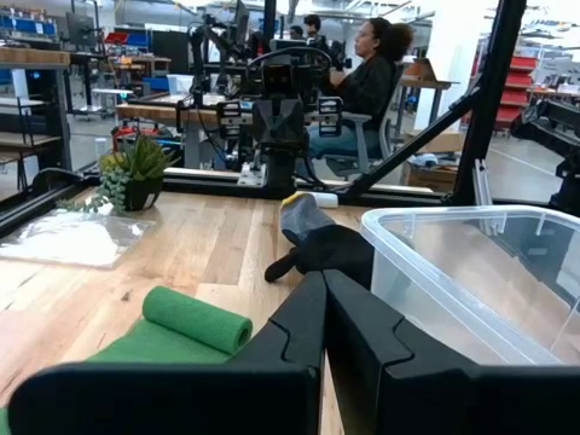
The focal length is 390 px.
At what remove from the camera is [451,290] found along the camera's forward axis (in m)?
0.18

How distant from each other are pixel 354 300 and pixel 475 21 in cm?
506.9

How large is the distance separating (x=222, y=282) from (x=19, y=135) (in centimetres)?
170.3

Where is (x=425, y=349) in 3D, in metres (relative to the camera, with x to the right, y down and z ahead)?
(0.022, 0.021, 0.062)

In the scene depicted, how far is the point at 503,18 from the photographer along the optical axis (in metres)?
0.65

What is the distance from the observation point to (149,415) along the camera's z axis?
3.5cm

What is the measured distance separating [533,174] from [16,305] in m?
4.70

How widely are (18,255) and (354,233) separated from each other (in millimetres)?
425

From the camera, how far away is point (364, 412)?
69 millimetres

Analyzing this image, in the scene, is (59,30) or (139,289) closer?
(139,289)

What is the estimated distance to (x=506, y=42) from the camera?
2.167 feet

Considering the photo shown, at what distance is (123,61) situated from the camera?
13.625ft

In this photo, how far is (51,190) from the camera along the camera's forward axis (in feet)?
2.24

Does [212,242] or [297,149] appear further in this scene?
[297,149]

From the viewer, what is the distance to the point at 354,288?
3.60 inches

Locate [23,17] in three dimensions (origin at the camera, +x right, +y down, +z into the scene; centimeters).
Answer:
(-228.0, -171.0, 332.5)

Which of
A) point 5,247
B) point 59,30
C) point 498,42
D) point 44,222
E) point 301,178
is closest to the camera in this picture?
point 5,247
